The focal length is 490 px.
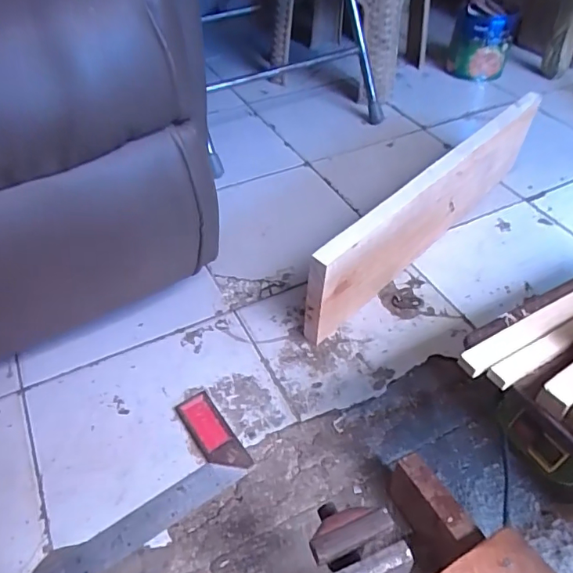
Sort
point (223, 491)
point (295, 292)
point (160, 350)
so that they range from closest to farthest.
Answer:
point (223, 491) → point (160, 350) → point (295, 292)

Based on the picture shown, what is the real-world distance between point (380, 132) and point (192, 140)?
0.679m

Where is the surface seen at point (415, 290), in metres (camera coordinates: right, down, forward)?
(0.200, 0.007, 0.766)

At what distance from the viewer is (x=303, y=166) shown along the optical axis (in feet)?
3.322

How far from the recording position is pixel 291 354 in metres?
0.680

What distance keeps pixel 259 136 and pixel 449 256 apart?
0.511 meters

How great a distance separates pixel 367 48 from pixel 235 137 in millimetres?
355

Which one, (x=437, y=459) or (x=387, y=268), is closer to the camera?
(x=437, y=459)

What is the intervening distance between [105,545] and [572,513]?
19.94 inches

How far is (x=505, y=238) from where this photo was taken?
2.789 feet

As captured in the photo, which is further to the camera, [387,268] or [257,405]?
[387,268]

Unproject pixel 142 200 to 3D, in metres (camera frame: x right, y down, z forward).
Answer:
(-0.166, -0.100, 0.568)

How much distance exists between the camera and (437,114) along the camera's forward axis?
1340mm

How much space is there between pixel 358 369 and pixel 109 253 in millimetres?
355

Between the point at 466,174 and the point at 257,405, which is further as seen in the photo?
the point at 466,174

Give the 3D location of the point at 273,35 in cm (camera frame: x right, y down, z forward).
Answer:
(-3.3, -64.1, 126.1)

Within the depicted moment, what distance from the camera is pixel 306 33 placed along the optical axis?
1477mm

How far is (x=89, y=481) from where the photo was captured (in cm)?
56.0

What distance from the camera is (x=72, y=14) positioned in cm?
46.9

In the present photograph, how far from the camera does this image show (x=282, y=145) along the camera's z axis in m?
1.065

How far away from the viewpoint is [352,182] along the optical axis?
1.123 metres

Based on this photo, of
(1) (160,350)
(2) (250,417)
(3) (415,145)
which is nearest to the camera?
(2) (250,417)

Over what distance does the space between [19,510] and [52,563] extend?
0.073 metres
